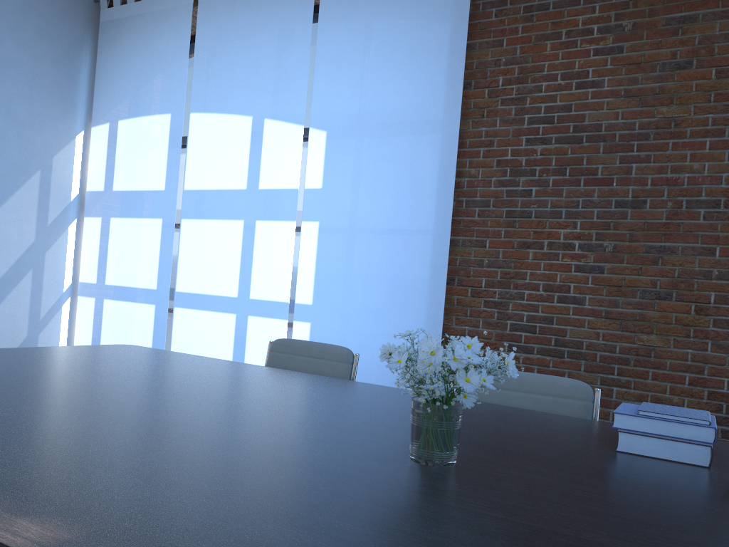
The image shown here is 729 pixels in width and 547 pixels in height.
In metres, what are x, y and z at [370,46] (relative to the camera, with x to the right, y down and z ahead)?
(0.04, -1.81, 4.53)

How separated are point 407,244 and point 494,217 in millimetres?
613

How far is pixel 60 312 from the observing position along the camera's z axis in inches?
236

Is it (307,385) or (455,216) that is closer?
(307,385)

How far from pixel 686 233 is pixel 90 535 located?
3.54 meters

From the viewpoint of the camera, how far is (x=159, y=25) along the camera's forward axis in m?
5.61

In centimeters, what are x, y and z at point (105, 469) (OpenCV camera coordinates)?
(-49, 32, 118)

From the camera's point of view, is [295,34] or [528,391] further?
[295,34]

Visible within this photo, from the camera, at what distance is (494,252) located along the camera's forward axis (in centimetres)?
411

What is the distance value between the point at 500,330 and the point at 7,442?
3.20m

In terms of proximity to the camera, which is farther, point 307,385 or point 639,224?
point 639,224

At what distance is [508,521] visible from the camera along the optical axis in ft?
3.55

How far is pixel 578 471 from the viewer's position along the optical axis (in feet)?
4.79

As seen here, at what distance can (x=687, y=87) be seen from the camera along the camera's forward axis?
3586 mm

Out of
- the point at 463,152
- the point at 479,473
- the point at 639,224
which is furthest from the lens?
the point at 463,152

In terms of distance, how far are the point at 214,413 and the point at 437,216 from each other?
2.77 m

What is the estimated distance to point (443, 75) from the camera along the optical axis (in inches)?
167

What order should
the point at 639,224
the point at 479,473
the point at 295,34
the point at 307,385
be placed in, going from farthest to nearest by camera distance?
the point at 295,34
the point at 639,224
the point at 307,385
the point at 479,473

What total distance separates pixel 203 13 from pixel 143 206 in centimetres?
173

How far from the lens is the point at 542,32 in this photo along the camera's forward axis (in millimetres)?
4005

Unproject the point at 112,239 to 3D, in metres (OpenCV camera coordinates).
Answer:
(-2.32, -0.54, 5.82)

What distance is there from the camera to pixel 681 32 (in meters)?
3.61

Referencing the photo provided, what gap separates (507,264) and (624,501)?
2905 mm
